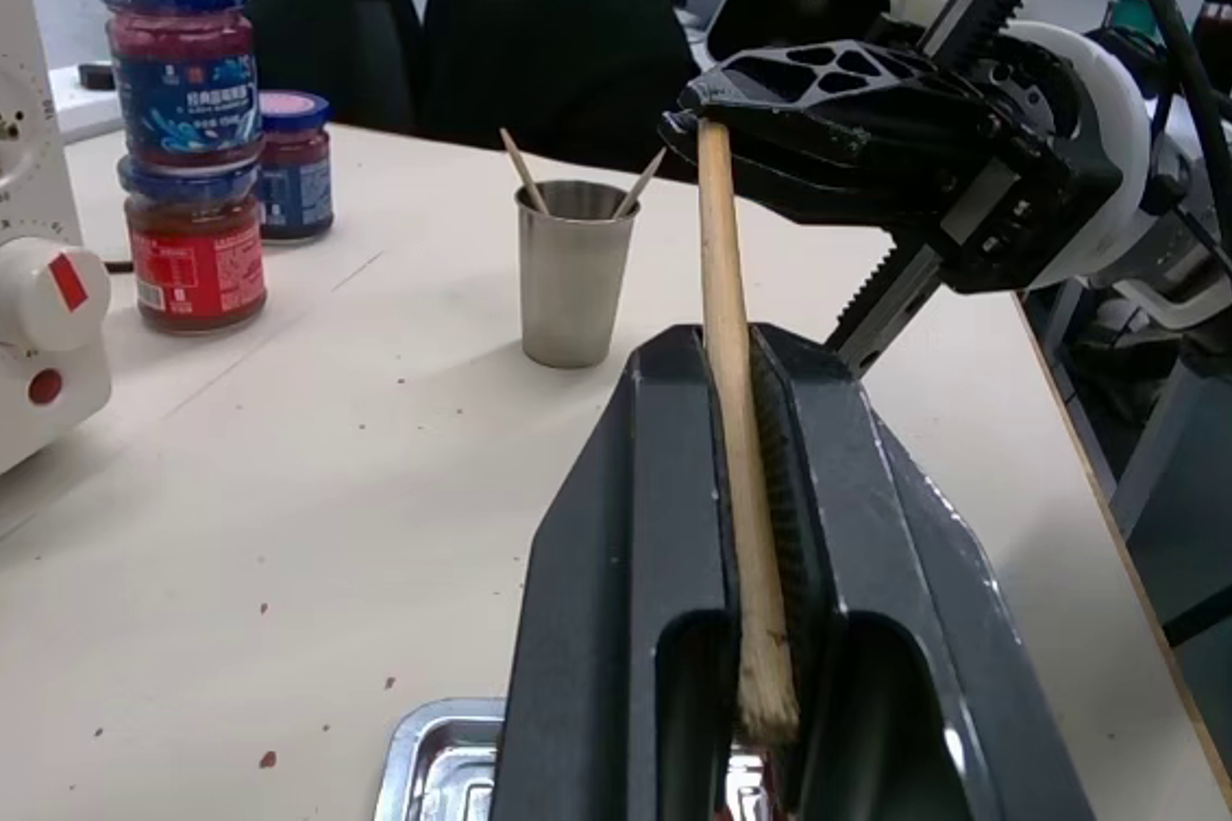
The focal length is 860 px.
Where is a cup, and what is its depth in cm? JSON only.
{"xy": [571, 244], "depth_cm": 41.7}
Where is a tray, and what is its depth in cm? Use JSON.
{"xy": [436, 778], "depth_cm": 23.6}
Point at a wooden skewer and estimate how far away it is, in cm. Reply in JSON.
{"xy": [765, 663], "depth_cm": 6.6}
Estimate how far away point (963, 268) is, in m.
0.21
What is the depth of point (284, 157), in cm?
51.8
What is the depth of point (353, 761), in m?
0.24
